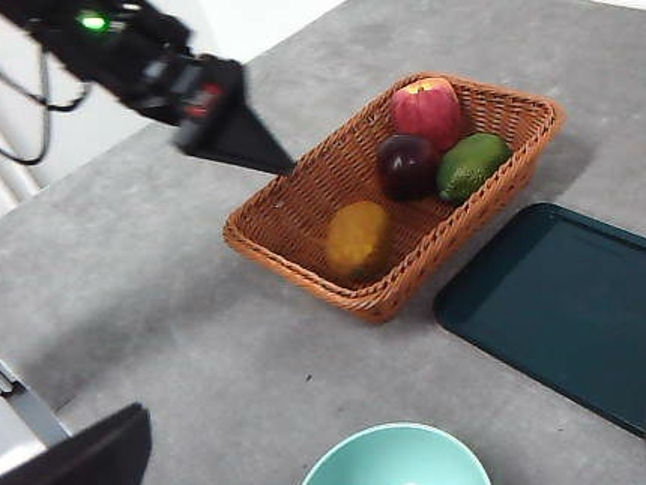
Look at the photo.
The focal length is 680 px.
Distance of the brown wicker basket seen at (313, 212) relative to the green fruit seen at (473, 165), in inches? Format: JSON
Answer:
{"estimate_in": 6.4}
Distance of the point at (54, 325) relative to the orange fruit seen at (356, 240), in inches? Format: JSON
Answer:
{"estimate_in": 12.3}
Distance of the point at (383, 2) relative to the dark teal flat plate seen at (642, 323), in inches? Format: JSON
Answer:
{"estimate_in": 27.0}
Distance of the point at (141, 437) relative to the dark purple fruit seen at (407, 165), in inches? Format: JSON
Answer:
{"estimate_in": 20.0}
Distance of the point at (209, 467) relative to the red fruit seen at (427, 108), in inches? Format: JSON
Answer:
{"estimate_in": 14.5}
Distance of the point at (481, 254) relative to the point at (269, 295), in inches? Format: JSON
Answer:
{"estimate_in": 7.6}
